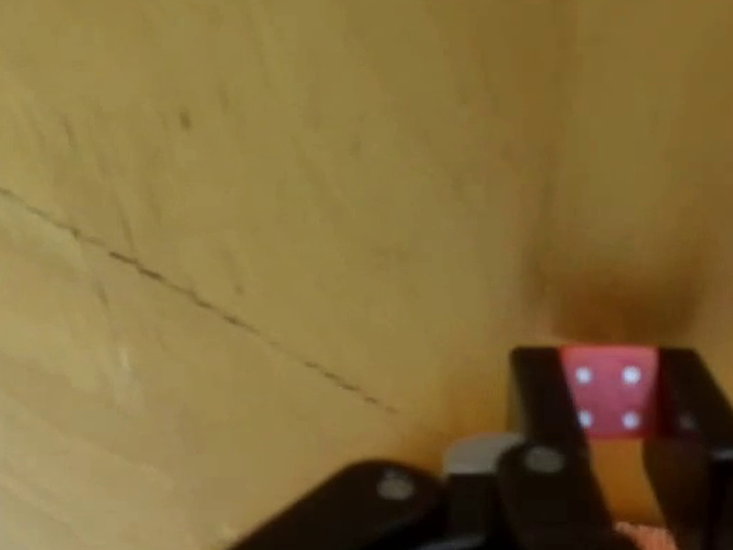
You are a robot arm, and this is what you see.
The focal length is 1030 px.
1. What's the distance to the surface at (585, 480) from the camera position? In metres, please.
About 0.121 metres
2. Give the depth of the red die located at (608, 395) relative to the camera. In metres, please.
About 0.163 metres
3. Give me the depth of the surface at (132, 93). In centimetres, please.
About 15.2 centimetres
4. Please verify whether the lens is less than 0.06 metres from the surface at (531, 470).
No
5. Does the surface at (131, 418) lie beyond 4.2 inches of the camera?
Yes
